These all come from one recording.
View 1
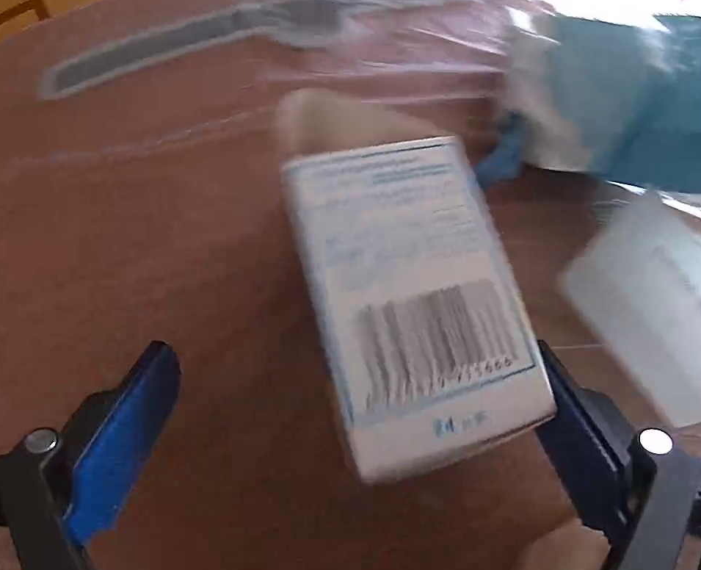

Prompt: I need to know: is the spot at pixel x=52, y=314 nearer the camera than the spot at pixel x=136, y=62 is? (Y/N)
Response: Y

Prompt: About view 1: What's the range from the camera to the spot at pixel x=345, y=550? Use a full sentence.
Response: In camera coordinates, the spot at pixel x=345, y=550 has a depth of 11.5 centimeters.

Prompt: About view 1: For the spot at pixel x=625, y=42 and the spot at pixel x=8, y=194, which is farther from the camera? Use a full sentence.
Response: Between the spot at pixel x=625, y=42 and the spot at pixel x=8, y=194, the more distant from the lens is the spot at pixel x=8, y=194.

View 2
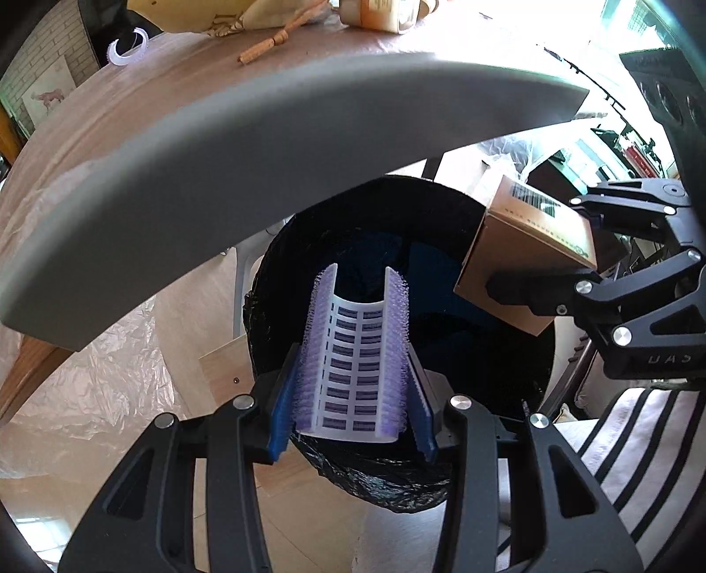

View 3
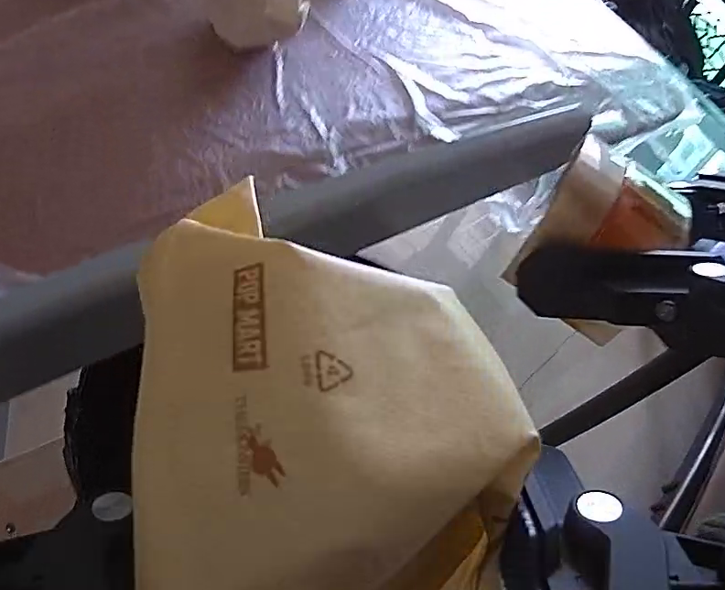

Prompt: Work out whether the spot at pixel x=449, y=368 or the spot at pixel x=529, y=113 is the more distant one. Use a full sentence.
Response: Of the two, the spot at pixel x=449, y=368 and the spot at pixel x=529, y=113, the farther is the spot at pixel x=529, y=113.

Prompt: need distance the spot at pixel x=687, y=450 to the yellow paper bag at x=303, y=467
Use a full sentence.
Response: The spot at pixel x=687, y=450 and the yellow paper bag at x=303, y=467 sit about 133.9 centimeters from each other.

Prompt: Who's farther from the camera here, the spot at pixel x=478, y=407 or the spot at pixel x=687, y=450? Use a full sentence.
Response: For the spot at pixel x=478, y=407 versus the spot at pixel x=687, y=450, the deeper object is the spot at pixel x=687, y=450.

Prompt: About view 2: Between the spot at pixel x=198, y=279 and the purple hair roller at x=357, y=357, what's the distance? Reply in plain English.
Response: Straight-line distance, the spot at pixel x=198, y=279 to the purple hair roller at x=357, y=357: 96.0 centimeters.

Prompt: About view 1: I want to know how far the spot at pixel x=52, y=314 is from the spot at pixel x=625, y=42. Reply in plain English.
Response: Straight-line distance, the spot at pixel x=52, y=314 to the spot at pixel x=625, y=42: 22.4 centimeters.

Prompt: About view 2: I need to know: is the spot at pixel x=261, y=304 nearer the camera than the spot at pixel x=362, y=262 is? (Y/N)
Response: Y

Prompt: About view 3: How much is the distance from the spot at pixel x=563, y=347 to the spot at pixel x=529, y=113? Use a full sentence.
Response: Measured point to point, the spot at pixel x=563, y=347 and the spot at pixel x=529, y=113 are 111.9 centimeters apart.

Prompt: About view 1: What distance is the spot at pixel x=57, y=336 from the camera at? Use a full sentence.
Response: From where the picture was taken, the spot at pixel x=57, y=336 is about 12.8 centimeters away.

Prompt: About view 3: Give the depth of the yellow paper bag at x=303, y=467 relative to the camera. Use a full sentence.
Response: In camera coordinates, the yellow paper bag at x=303, y=467 has a depth of 6.8 centimeters.

